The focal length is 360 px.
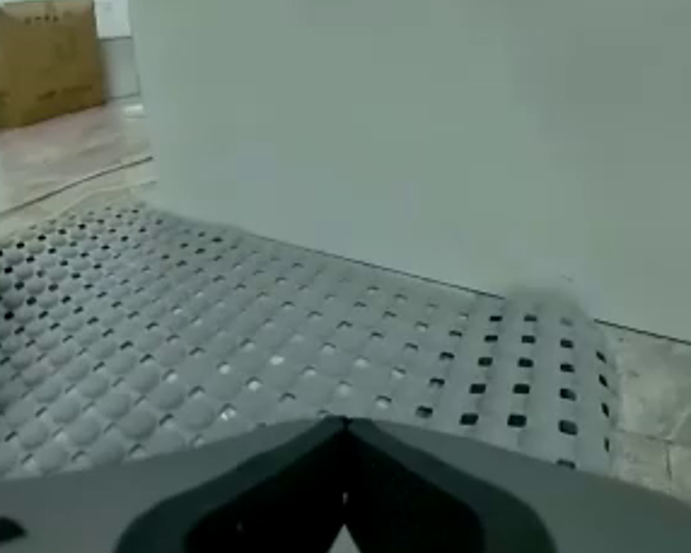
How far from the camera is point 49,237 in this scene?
1.299 ft

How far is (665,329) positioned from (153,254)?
0.513 meters

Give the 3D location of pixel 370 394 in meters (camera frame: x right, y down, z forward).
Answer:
(0.016, 0.077, 0.233)

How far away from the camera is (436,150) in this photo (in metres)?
0.285

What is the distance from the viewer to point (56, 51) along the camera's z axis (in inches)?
54.24

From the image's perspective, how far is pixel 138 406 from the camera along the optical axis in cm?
21.7

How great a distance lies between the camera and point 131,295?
0.310 m

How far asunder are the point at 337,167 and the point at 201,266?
16.7cm

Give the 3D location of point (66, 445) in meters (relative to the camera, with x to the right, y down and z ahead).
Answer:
(-0.172, 0.107, 0.186)

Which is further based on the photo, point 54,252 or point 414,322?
point 54,252

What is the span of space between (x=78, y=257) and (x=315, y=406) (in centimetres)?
32.9

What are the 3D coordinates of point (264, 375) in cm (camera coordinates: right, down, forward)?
(-5.5, 6.8, 24.5)

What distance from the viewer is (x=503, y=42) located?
218mm

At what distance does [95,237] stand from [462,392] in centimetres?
44.0

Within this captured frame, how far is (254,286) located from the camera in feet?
1.080

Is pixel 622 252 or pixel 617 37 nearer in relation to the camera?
pixel 617 37

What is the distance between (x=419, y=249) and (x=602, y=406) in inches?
7.95

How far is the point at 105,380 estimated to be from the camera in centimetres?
23.1

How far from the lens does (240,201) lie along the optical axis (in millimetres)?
411

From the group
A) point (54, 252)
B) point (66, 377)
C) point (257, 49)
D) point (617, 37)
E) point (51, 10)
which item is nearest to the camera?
point (617, 37)

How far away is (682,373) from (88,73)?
2456mm

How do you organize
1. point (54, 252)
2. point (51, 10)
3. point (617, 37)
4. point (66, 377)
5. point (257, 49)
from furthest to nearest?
point (51, 10) > point (54, 252) > point (257, 49) > point (66, 377) > point (617, 37)

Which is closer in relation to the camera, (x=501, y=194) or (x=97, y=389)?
(x=97, y=389)
